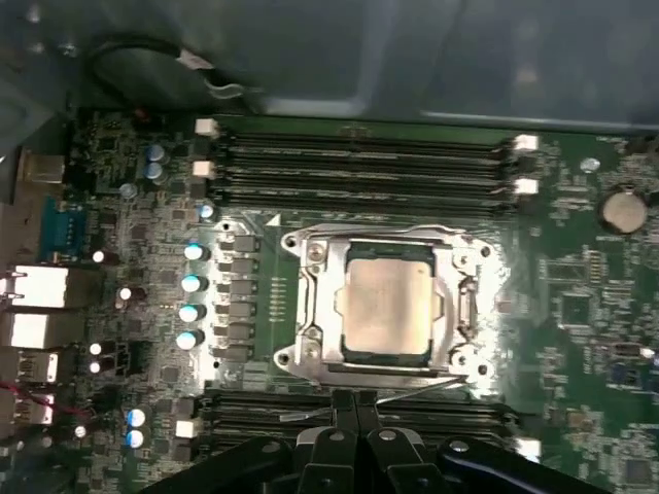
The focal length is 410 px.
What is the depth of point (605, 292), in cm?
19.7
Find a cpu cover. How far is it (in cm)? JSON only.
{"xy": [453, 271], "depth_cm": 19.1}
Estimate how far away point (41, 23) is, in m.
0.137
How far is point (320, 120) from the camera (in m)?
0.203
